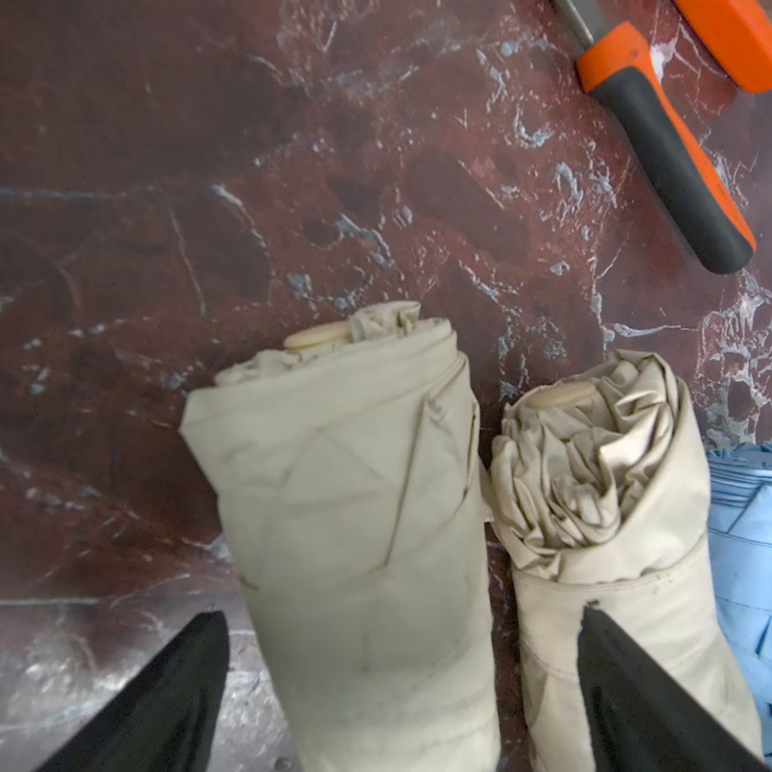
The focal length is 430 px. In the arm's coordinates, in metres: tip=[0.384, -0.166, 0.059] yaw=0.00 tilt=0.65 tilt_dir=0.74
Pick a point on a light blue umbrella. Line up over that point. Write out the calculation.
Light blue umbrella: pixel (765, 534)
Going straight down, the gripper lands at: (399, 629)
Offset right in the image ≈ 0.172 m
Offset up in the image ≈ -0.012 m (measured in the arm's xy plane; from this camera angle, the point appears above the landing spot)
Image right, in the arm's axes = (cos(yaw), sin(yaw)) = (cos(0.00), sin(0.00)) = (1.000, 0.000)
Image up, in the arm's axes = (-sin(yaw), cos(yaw)) = (0.000, 1.000)
Move = offset right × image right + offset up × image up = 0.172 × (1.000, 0.000) + (-0.012) × (0.000, 1.000) = (0.172, -0.012) m
New position = tip + move = (0.384, -0.166) + (0.172, -0.012) = (0.556, -0.178) m
Distance to move = √(0.172² + (-0.012)²) = 0.172 m
Lined up before moving (within 0.02 m)? 0.172 ≥ 0.02, so no
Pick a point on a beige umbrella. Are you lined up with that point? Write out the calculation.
Beige umbrella: pixel (350, 522)
Going straight down, the gripper lands at: (399, 629)
Offset right in the image ≈ -0.015 m
Offset up in the image ≈ 0.028 m
Image right, in the arm's axes = (cos(yaw), sin(yaw)) = (cos(0.00), sin(0.00)) = (1.000, 0.000)
Image up, in the arm's axes = (-sin(yaw), cos(yaw)) = (0.000, 1.000)
Move = offset right × image right + offset up × image up = -0.015 × (1.000, 0.000) + 0.028 × (0.000, 1.000) = (-0.015, 0.028) m
New position = tip + move = (0.384, -0.166) + (-0.015, 0.028) = (0.369, -0.138) m
Distance to move = √((-0.015)² + 0.028²) = 0.032 m
Lined up (within 0.02 m)? 0.032 ≥ 0.02, so no
